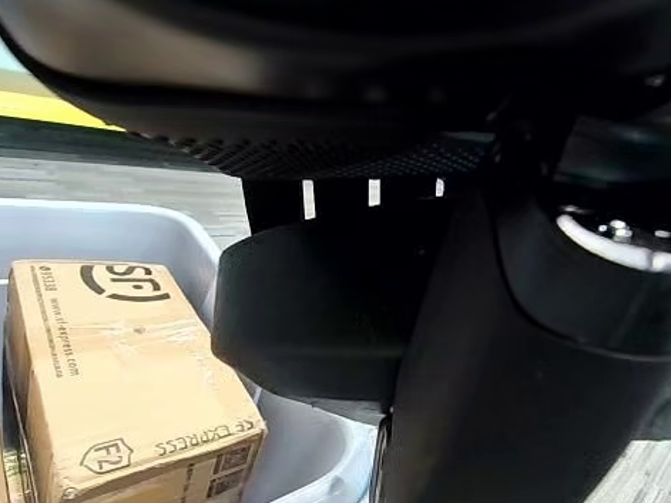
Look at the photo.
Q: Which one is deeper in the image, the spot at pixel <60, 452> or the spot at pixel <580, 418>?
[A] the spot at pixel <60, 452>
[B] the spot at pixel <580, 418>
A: [A]
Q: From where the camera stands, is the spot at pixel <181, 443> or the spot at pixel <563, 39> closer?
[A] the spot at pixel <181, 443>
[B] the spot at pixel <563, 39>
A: [B]
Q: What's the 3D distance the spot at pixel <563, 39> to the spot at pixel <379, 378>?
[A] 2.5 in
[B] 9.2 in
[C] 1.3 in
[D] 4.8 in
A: [A]
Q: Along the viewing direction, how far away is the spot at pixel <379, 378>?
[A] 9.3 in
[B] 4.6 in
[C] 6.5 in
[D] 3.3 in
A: [D]
